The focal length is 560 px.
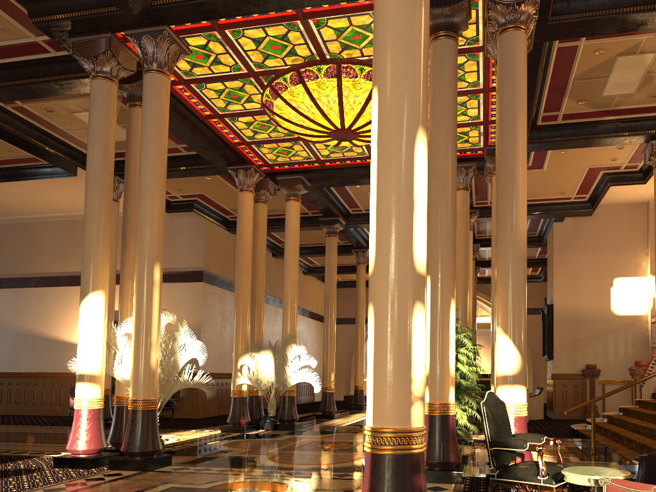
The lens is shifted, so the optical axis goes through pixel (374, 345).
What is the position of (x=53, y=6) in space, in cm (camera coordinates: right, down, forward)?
(-425, -446, 733)

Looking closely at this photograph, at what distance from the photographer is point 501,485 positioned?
473 centimetres

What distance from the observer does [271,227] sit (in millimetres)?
17651

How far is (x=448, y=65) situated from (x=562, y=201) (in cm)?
1001

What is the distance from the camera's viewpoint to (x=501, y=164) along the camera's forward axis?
6.59 m

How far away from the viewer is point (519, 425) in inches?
250

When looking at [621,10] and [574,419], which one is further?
[574,419]

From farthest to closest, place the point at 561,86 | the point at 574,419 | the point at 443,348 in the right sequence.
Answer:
the point at 574,419 > the point at 561,86 > the point at 443,348

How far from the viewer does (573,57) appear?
8.68 metres

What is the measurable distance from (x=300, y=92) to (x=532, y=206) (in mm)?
8965

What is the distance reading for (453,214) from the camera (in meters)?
6.69

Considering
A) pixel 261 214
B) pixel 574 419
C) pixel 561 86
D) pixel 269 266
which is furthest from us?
pixel 269 266

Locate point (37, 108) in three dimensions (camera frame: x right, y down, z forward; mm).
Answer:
(-6309, -4420, 10404)

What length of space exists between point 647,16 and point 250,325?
31.0 feet

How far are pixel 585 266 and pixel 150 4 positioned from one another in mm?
13369

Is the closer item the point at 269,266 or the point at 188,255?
the point at 188,255

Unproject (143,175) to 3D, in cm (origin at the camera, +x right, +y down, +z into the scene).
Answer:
(-310, -228, 748)

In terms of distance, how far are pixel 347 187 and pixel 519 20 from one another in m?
8.39

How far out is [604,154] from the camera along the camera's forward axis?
1243 centimetres

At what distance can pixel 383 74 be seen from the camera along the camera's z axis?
3325mm

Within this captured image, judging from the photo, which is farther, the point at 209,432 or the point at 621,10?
the point at 209,432

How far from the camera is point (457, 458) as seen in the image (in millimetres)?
6486

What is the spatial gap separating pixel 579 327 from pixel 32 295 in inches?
666
